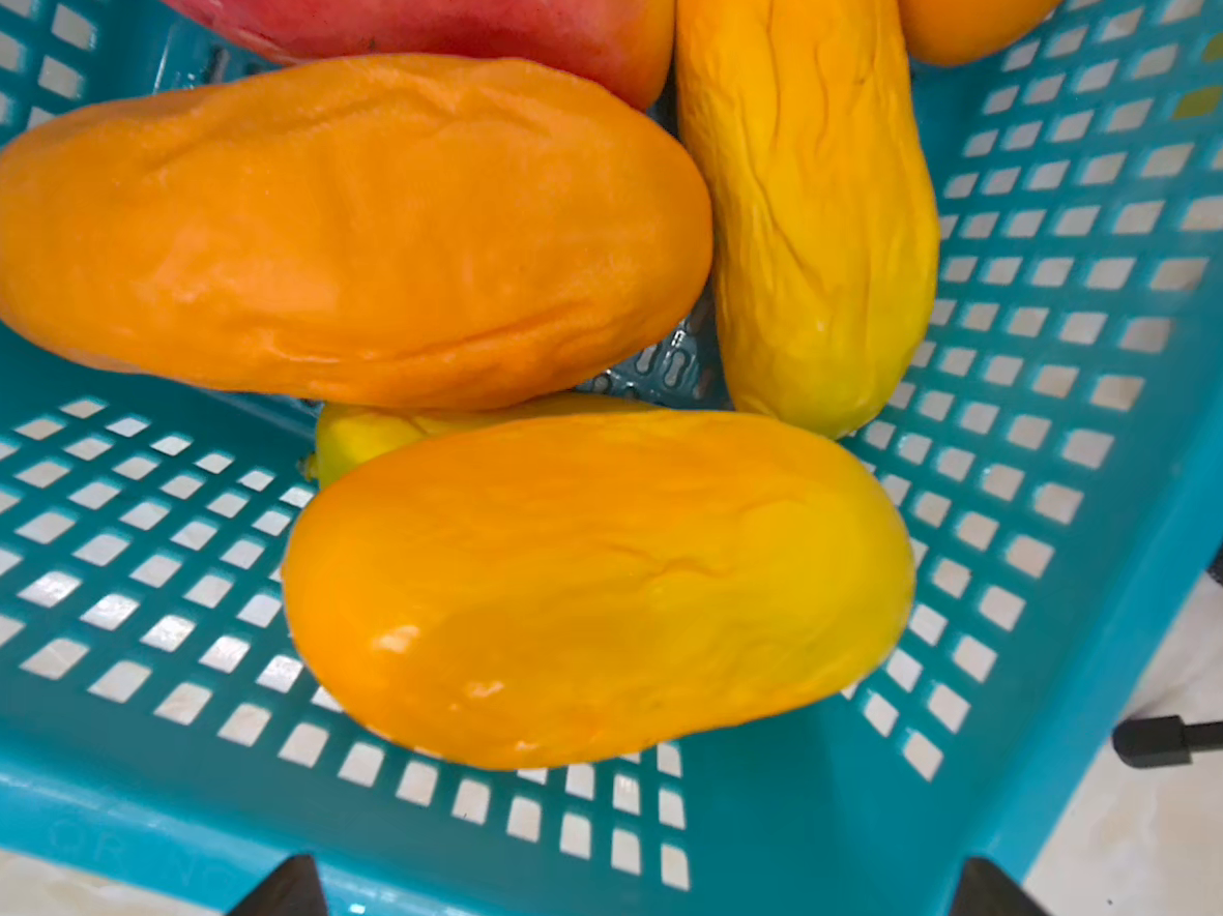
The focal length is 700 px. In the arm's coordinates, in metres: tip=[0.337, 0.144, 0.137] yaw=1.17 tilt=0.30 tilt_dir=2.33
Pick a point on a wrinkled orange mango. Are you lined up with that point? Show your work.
Wrinkled orange mango: pixel (563, 587)
Spot straight below the gripper: (603, 610)
Offset right in the image: about -0.012 m
Offset up in the image: about 0.037 m
Image right, in the arm's axes = (cos(yaw), sin(yaw)) = (cos(1.17), sin(1.17)) = (0.390, 0.921)
Image up, in the arm's axes = (-sin(yaw), cos(yaw)) = (-0.921, 0.390)
Move = offset right * image right + offset up * image up = -0.012 * (0.390, 0.921) + 0.037 * (-0.921, 0.390) = (-0.039, 0.003) m
New position = tip + move = (0.337, 0.144) + (-0.039, 0.003) = (0.298, 0.147) m
Distance to move = sqrt((-0.039)^2 + 0.003^2) = 0.039 m
Lined up (within 0.02 m)? 0.039 >= 0.02, so no
